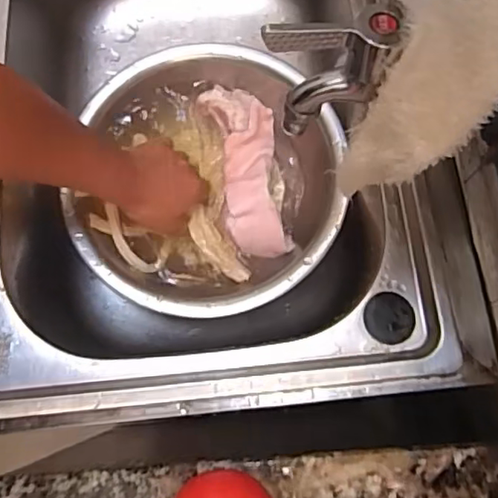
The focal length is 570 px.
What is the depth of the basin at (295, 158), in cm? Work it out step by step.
Edges: (60, 199), (349, 201)
Actual span ≈ 30.6 cm
Span in pixels = √((349 - 60)² + (201 - 199)²) = 289 px
Distance from the camera = focal length × actual span / span in pixels = 570 × 30.6 / 289 = 60.4 cm
